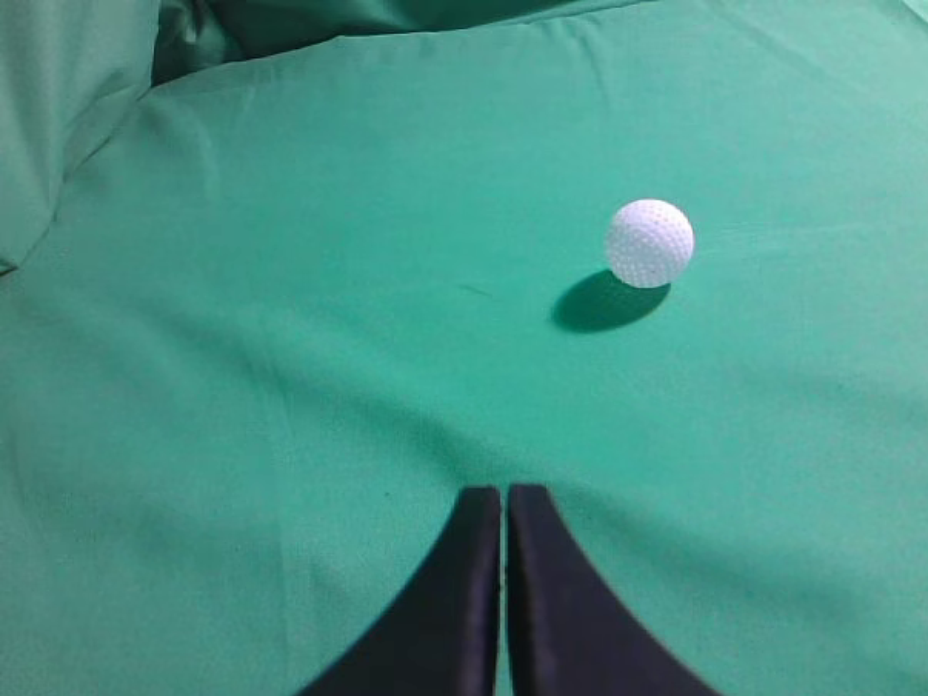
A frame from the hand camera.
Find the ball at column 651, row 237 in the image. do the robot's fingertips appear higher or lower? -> lower
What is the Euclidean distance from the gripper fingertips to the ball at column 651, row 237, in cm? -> 22.2 cm
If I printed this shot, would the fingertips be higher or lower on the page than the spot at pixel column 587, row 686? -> higher
